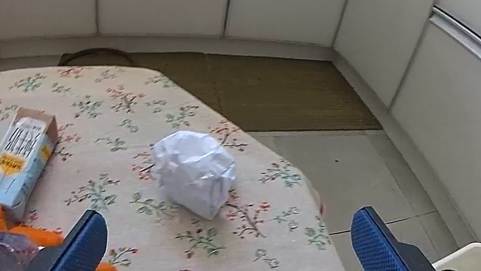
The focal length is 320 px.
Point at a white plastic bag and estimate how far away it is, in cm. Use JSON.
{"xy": [196, 173], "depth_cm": 26.7}
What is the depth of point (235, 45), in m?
1.054
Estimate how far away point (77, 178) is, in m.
0.296
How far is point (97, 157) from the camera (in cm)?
32.1
